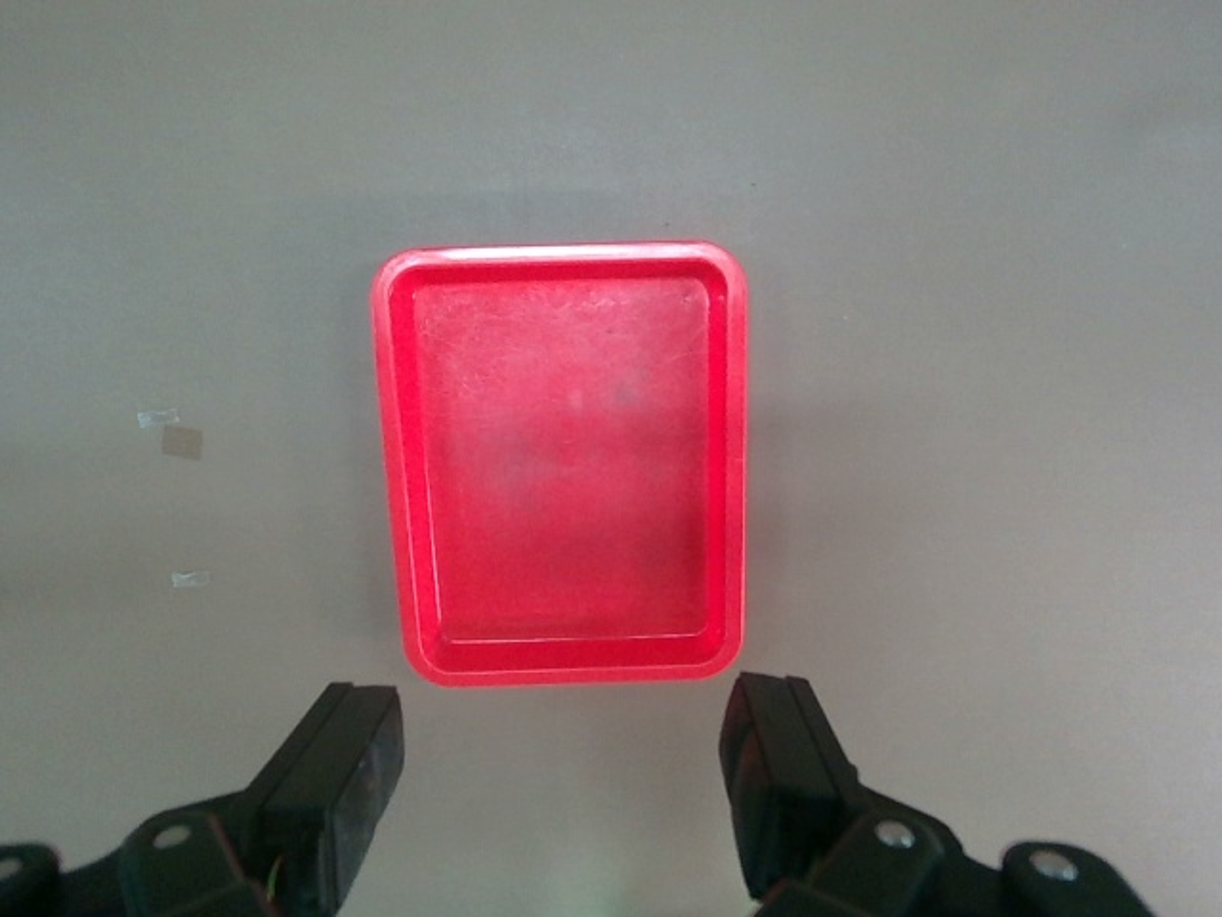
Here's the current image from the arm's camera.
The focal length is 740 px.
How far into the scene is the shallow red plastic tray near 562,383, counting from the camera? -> Around 0.557 meters.
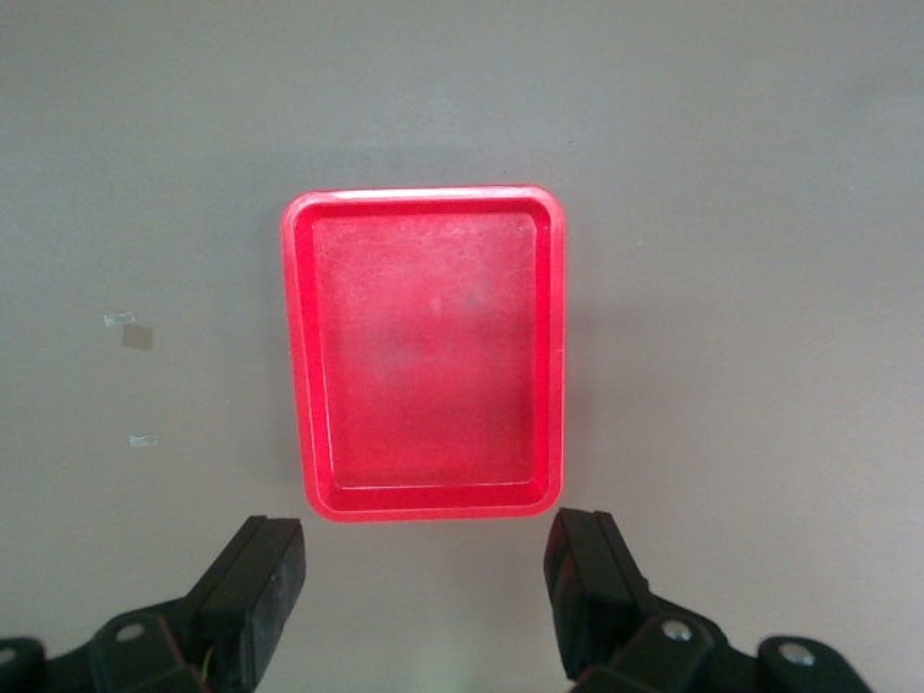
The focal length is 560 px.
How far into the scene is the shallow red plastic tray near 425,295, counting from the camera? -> Around 0.557 meters.
